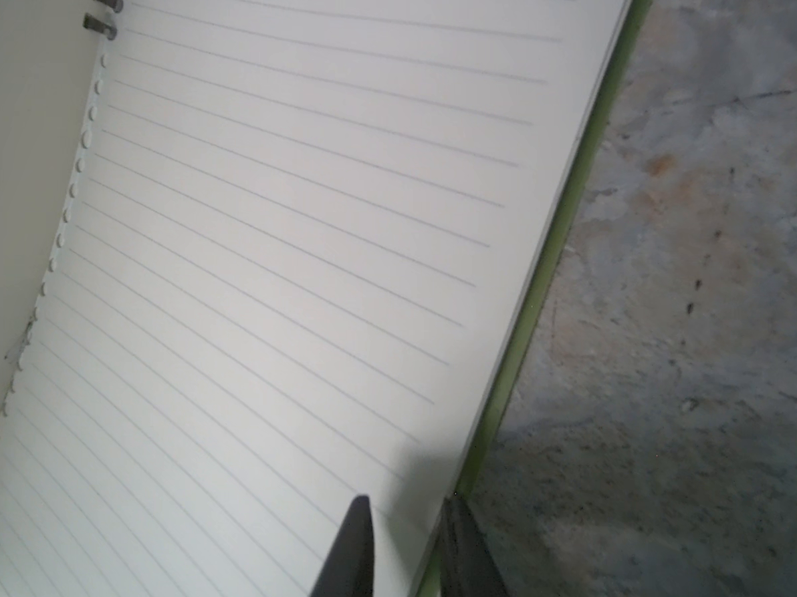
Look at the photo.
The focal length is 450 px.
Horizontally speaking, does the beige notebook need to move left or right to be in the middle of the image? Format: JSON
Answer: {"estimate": "right"}
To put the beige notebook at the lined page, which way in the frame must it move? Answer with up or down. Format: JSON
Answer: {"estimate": "up"}
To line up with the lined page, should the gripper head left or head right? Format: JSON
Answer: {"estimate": "left"}
